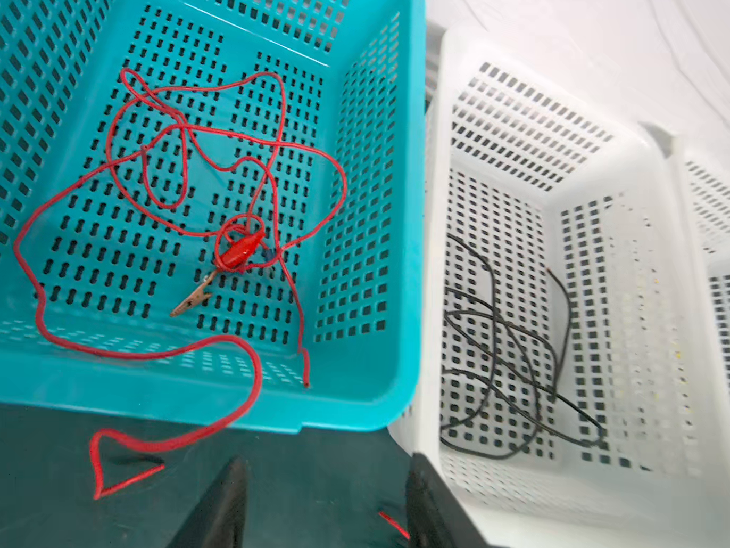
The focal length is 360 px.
<question>Given the point at (x=537, y=299) and the teal basket seen at (x=372, y=399), return the one closer to the camera. Answer 'none' if you can't see it.</question>
<answer>the teal basket seen at (x=372, y=399)</answer>
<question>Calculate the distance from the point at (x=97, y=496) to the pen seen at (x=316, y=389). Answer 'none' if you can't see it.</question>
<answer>none</answer>
<question>Point to a red clip, then give the depth in cm. Answer 'none' if you can't see it.</question>
<answer>(x=240, y=250), 25.6cm</answer>
